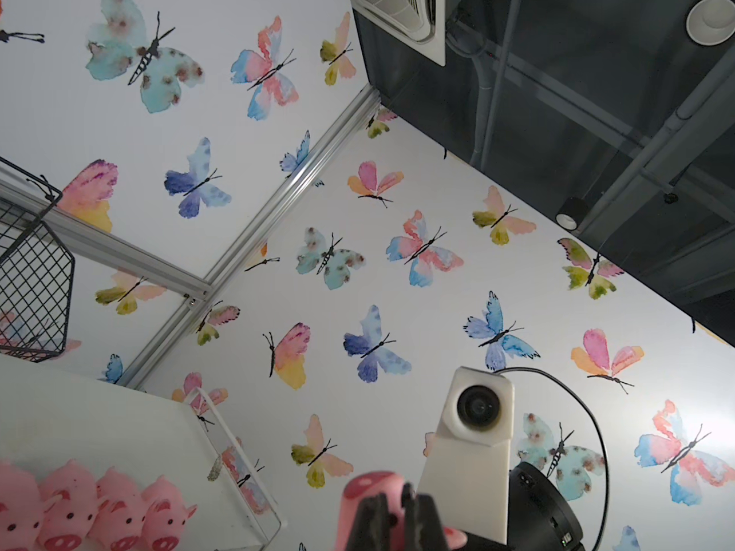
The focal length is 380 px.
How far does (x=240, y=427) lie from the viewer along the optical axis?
73.4cm

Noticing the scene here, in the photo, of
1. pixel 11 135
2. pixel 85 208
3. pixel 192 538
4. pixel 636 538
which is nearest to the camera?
pixel 192 538

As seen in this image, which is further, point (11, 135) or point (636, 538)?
point (636, 538)

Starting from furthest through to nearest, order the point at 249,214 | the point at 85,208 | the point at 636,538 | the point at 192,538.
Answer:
the point at 249,214
the point at 636,538
the point at 85,208
the point at 192,538

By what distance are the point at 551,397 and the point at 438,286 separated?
27.2 cm

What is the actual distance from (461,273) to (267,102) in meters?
0.448

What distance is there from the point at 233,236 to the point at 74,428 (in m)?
0.518

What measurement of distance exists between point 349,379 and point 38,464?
50.2 cm

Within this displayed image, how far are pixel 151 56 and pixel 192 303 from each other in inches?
16.98

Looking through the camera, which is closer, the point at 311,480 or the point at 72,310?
the point at 72,310

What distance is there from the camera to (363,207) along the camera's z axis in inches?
31.84

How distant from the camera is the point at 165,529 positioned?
26.9cm

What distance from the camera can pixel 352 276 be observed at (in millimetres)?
775

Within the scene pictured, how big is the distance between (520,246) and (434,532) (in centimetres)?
72.3

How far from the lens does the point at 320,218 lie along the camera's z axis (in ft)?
2.685

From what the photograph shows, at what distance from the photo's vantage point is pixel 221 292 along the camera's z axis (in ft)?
2.655

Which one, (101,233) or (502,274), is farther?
(502,274)

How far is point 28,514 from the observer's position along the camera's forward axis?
0.670 feet

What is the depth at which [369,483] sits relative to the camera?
0.107 metres

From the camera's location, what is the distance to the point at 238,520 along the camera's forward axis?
362 mm

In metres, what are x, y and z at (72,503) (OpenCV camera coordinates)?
(-0.170, 0.124, 0.227)

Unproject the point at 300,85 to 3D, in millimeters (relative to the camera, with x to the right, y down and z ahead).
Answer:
(-115, -313, 703)

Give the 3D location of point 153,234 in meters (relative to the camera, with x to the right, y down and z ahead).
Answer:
(-0.344, -0.060, 0.647)
